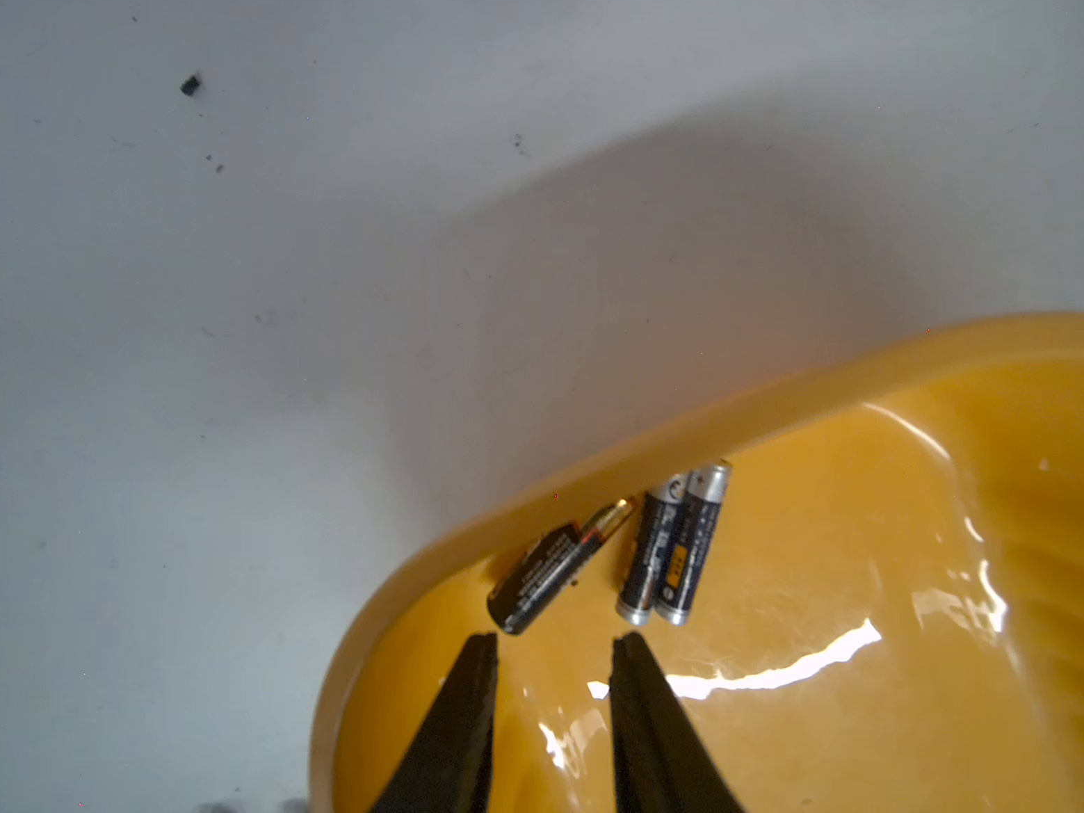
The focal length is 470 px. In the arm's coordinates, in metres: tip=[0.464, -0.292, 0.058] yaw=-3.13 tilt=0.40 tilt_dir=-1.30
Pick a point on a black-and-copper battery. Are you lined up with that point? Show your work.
Black-and-copper battery: pixel (556, 559)
Where the gripper would land: (570, 577)
Offset right in the picture ≈ -0.004 m
Offset up in the picture ≈ 0.004 m
Picture right, in the arm's axes = (cos(yaw), sin(yaw)) = (cos(-3.13), sin(-3.13)) = (-1.000, -0.012)
Picture up, in the arm's axes = (-sin(yaw), cos(yaw)) = (0.012, -1.000)
Move = offset right × picture right + offset up × picture up = -0.004 × (-1.000, -0.012) + 0.004 × (0.012, -1.000) = (0.004, -0.004) m
Target = tip + move = (0.464, -0.292) + (0.004, -0.004) = (0.468, -0.296) m
Distance to move = √(0.004² + (-0.004)²) = 0.006 m
Lined up (within 0.02 m)? 0.006 < 0.02, so yes
